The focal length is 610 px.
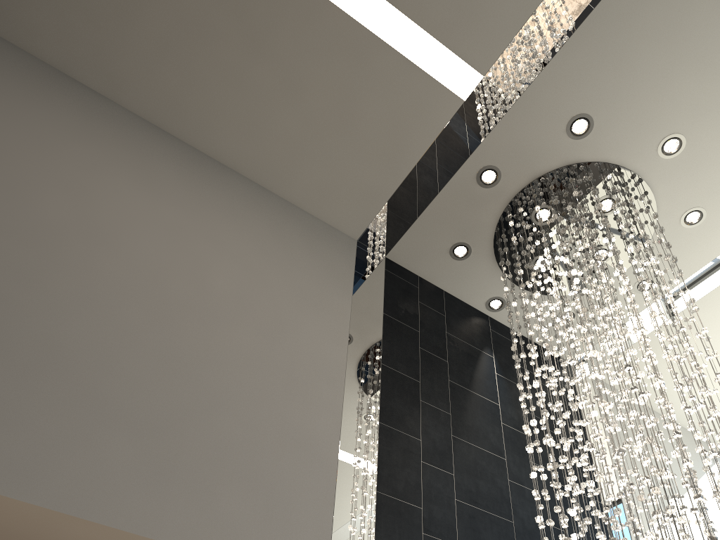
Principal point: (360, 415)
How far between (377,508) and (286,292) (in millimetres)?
1711

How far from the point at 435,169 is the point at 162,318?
2453 millimetres

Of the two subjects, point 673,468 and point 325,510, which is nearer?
point 325,510

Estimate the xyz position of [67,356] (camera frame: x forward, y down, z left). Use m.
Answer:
(3.17, -0.31, 1.53)

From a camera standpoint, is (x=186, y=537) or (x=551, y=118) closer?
(x=186, y=537)

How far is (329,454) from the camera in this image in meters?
3.82

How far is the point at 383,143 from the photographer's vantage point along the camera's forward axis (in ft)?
14.9

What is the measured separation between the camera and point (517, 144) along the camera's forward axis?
4506 mm

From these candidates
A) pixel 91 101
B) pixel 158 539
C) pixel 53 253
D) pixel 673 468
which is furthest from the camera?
pixel 673 468

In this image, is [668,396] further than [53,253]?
Yes

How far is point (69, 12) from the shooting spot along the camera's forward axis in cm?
396

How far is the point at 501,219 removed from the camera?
501 cm

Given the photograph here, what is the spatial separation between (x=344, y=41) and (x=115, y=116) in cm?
171

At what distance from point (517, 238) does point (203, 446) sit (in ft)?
10.8

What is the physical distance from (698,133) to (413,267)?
235cm

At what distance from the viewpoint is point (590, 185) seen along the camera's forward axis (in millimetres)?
4731

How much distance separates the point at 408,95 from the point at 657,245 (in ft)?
8.15

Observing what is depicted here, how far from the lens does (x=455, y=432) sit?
4640 millimetres

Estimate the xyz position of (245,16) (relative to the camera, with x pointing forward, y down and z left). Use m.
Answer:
(3.93, -2.59, 0.74)

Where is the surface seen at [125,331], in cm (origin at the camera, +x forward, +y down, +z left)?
(345, -48, 133)

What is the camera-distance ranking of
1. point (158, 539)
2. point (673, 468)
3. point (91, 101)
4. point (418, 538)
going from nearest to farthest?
point (158, 539)
point (418, 538)
point (91, 101)
point (673, 468)

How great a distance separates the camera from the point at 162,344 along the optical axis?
3.54m

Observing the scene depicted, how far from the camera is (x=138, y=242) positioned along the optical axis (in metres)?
3.84
